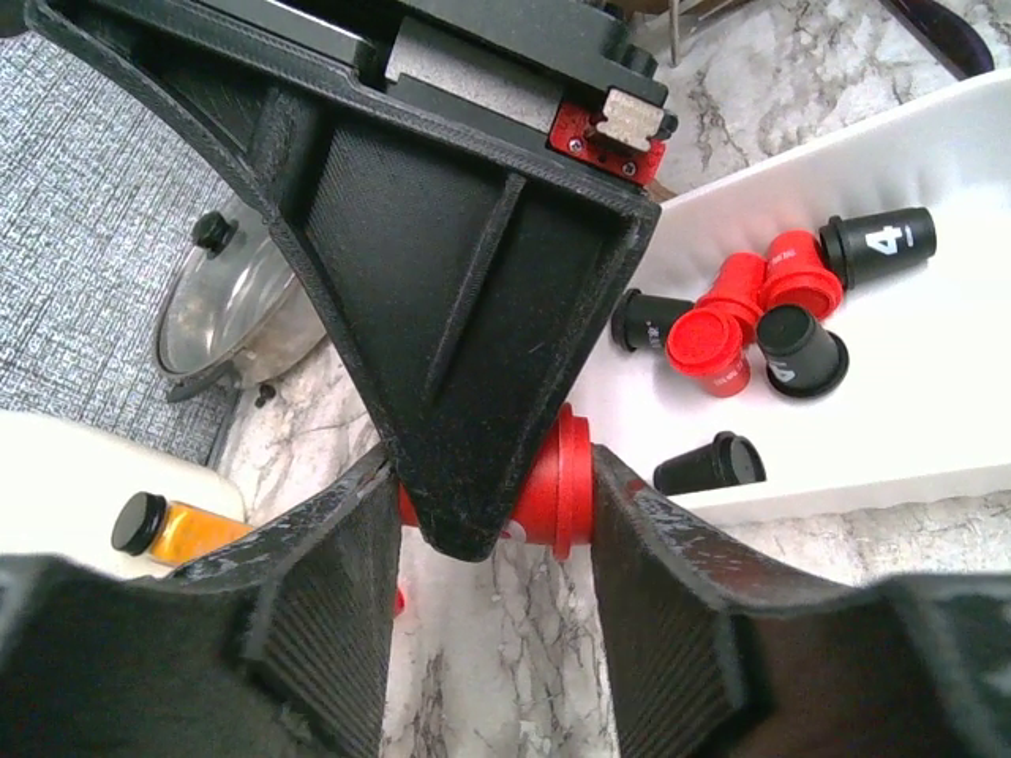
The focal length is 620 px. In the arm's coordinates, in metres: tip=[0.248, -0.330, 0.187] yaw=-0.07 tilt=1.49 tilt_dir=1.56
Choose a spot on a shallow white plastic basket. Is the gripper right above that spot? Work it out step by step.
Shallow white plastic basket: at (913, 430)
Going straight down, the gripper lands at: (479, 455)
Error right in the image ~ 0.094 m
Error up in the image ~ 0.059 m
Image right, in the arm's axes = (cos(yaw), sin(yaw)) = (cos(-0.07), sin(-0.07)) = (0.998, -0.070)
Image up, in the arm's axes = (-sin(yaw), cos(yaw)) = (0.070, 0.998)
Move = error right * image right + error up * image up = 0.094 * (0.998, -0.070) + 0.059 * (0.070, 0.998) = (0.098, 0.052) m
Target = tip + move = (0.248, -0.330) + (0.098, 0.052) = (0.346, -0.278) m
Length of the move = sqrt(0.098**2 + 0.052**2) = 0.111 m
Lined up (within 0.02 m)? 0.111 >= 0.02, so no
